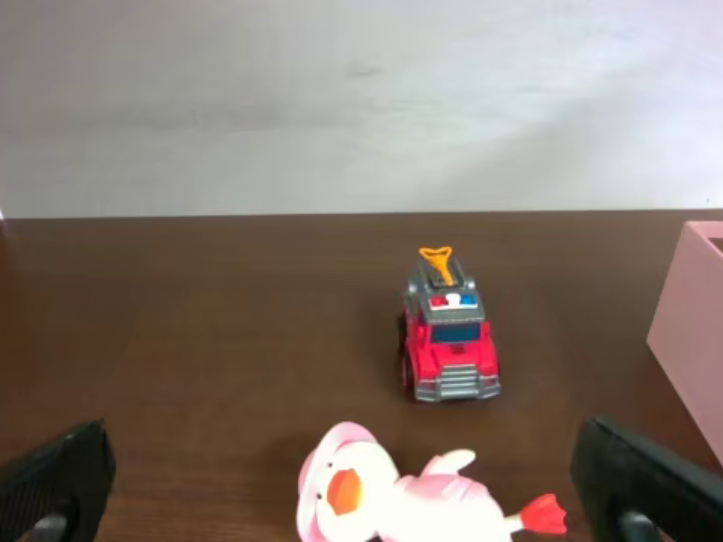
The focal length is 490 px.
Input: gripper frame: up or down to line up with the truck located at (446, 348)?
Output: down
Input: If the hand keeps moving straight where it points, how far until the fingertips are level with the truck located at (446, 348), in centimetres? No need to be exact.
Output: 20
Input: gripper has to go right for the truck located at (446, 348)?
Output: Yes.
